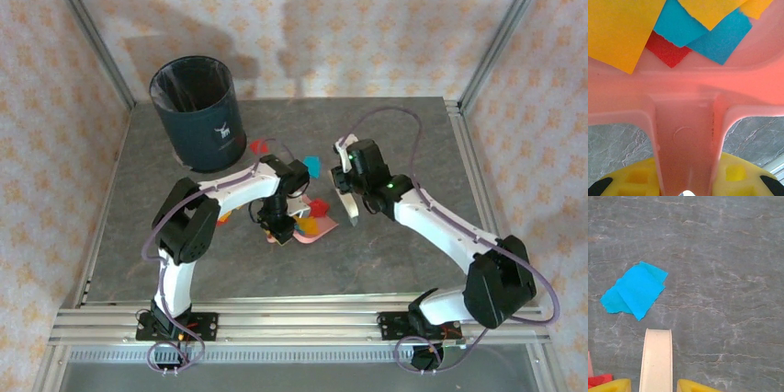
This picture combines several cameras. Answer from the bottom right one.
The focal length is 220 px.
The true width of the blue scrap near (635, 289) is 5.9 cm.
